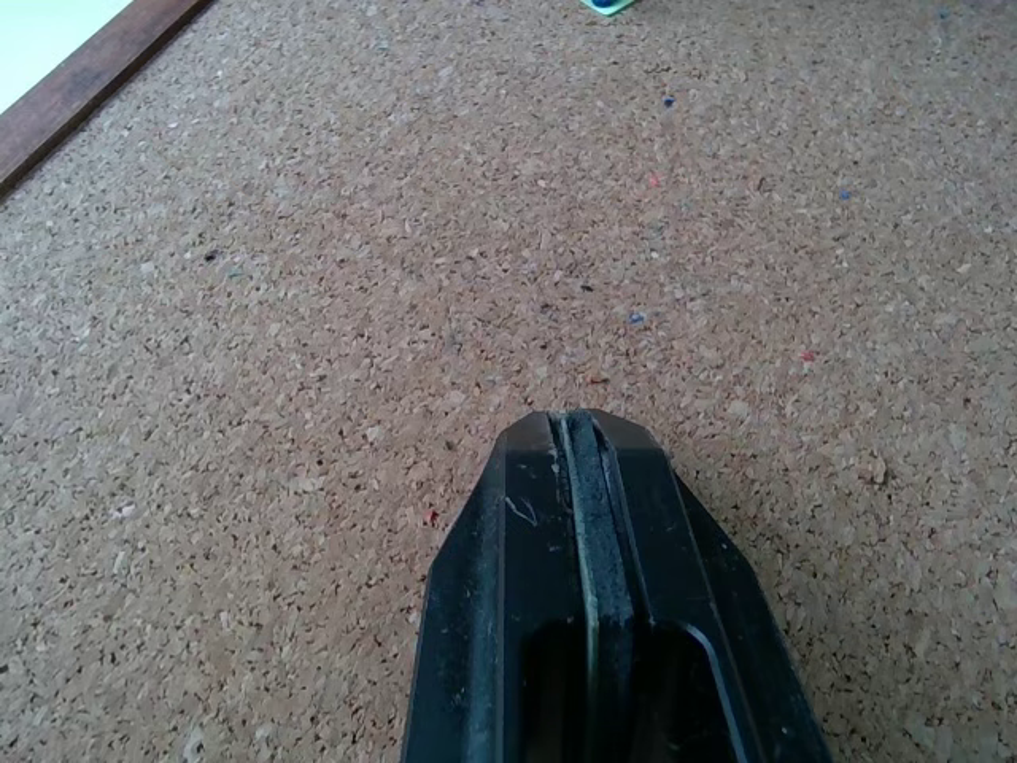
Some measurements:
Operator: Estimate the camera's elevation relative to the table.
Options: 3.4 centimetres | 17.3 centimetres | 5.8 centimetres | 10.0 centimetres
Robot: 10.0 centimetres
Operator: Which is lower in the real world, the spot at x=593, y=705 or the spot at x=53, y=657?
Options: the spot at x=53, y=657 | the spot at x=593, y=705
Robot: the spot at x=53, y=657
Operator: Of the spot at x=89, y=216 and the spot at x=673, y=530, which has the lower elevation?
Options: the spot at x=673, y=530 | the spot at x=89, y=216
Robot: the spot at x=89, y=216
